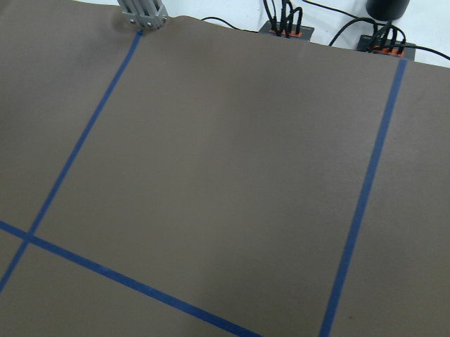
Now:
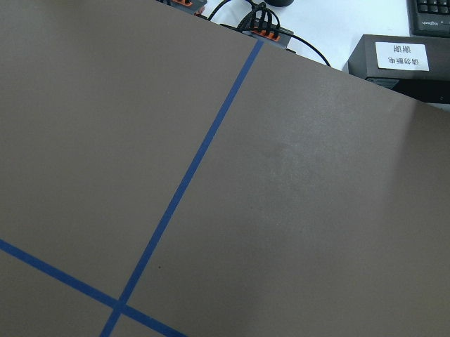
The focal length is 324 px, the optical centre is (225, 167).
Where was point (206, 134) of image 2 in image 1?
[369, 166]
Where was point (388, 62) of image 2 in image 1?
out of view
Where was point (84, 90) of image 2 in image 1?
[229, 137]
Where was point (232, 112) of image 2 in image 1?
[392, 139]
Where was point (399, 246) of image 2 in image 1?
out of view
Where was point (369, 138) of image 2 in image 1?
out of view
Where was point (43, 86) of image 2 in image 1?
[189, 139]
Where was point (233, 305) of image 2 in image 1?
out of view
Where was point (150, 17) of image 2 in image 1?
[279, 54]
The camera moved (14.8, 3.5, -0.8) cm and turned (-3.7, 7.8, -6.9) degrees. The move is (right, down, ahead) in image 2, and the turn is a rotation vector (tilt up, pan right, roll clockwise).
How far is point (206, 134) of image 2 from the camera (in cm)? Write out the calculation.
In image 1: (369, 166)
Lens distortion: small
Without the rotation = (369, 166) rotated by (3.7, -7.8, 6.9) degrees = (319, 160)
Disparity in x = 319 - 206 = 113 px
Pixels from centre = 319 - 225 = 94 px
Depth = (focal length * move right - pixels from centre * move ahead) / disparity = (324 * 14.8 - 94 * (-0.8)) / 113 = (4795.2 - (-75.2)) / 113 = 4870.4 / 113 = 43.1 cm
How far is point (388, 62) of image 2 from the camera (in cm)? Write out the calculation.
In image 1: out of view, so can't triangulate
Depth ~ 50.7 cm
